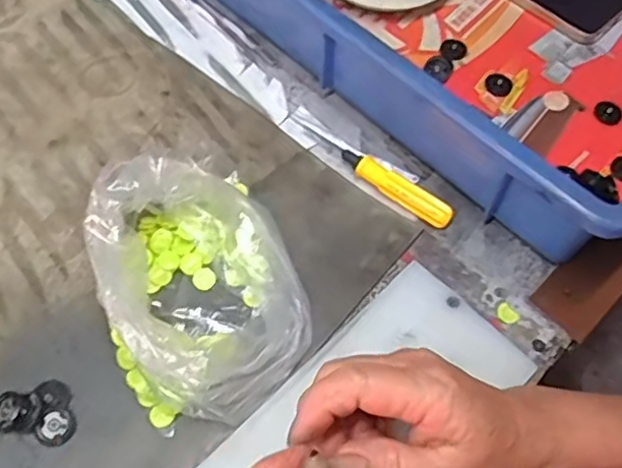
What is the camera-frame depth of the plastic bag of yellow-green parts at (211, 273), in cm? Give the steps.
Edge pixels: (192, 161), (192, 417)
Real size across the view: about 14.0 cm
Size in pixels = 417 - 161 = 256 px
Focal length: about 640 px
Distance = focal length * real size / size in pixels = 640 * 14.0 / 256 = 35.0 cm
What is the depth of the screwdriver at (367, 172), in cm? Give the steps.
Edge pixels: (292, 118), (451, 220)
Real size across the view: about 12.6 cm
Size in pixels = sqrt((451 - 292)^2 + (220 - 118)^2) = 189 px
Distance = focal length * real size / size in pixels = 640 * 12.6 / 189 = 42.7 cm
